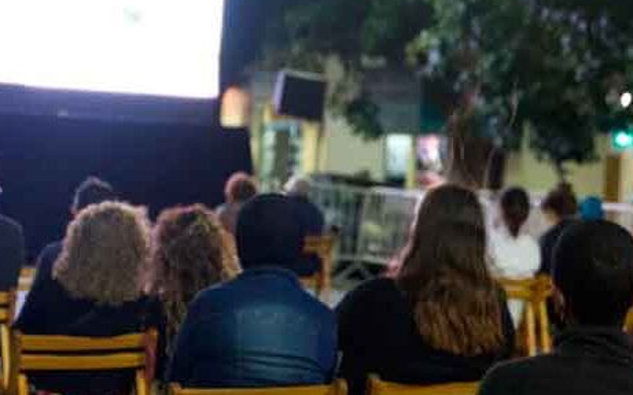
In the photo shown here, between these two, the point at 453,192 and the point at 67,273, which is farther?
the point at 67,273

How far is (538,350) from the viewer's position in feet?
22.1

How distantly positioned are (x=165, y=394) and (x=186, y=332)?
0.18m

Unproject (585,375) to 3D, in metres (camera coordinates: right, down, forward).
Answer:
(0.51, 0.34, 2.60)

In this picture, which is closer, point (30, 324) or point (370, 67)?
point (30, 324)

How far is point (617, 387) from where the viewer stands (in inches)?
103

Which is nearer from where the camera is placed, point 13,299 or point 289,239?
point 289,239

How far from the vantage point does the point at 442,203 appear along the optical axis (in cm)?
401

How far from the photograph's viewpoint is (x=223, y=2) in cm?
1118

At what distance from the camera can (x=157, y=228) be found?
4.75 meters

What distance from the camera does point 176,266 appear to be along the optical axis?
461 cm

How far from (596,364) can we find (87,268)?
2.64 metres

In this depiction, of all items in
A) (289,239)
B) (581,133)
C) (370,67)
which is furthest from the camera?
(370,67)

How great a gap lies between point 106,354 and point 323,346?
0.99 m

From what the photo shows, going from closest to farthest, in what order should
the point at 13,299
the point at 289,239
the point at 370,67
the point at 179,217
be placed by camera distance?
1. the point at 289,239
2. the point at 179,217
3. the point at 13,299
4. the point at 370,67

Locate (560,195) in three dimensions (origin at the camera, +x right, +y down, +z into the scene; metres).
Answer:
(1.44, -0.01, 8.10)

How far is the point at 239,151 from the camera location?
11883 mm

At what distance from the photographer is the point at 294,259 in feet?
12.9

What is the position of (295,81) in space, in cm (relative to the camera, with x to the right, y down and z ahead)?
(-22, -126, 1488)

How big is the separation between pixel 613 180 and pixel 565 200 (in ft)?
50.5

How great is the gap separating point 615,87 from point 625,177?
25.9 ft

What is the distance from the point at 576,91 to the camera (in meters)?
16.1

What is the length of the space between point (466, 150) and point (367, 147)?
720 inches
